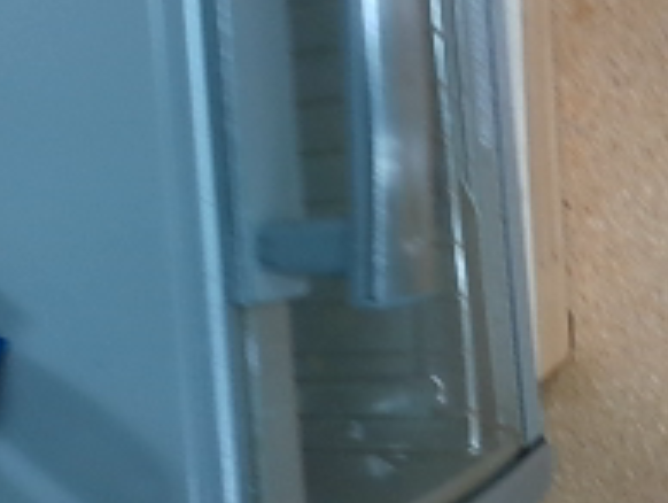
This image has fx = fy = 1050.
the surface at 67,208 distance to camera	27.3 centimetres
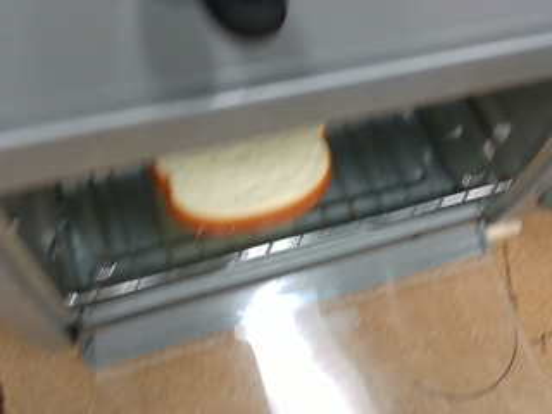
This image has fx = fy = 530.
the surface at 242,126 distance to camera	20.5 centimetres
